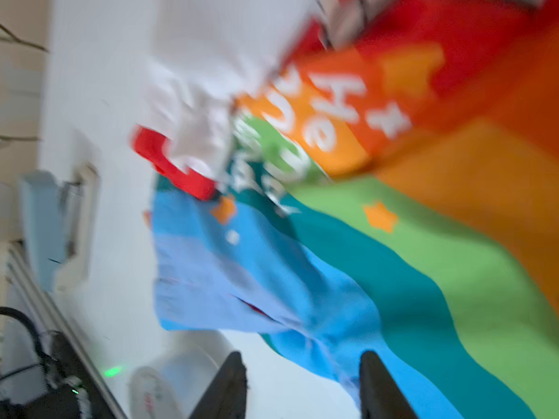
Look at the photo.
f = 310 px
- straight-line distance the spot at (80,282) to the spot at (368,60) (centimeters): 46.2
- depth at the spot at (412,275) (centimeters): 14.4
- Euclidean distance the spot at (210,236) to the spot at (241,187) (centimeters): 4.0
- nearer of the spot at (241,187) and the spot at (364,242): spot at (364,242)
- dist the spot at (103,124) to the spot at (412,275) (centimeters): 36.0
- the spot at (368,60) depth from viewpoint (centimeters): 13.4
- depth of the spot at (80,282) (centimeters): 44.3
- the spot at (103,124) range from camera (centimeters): 36.1
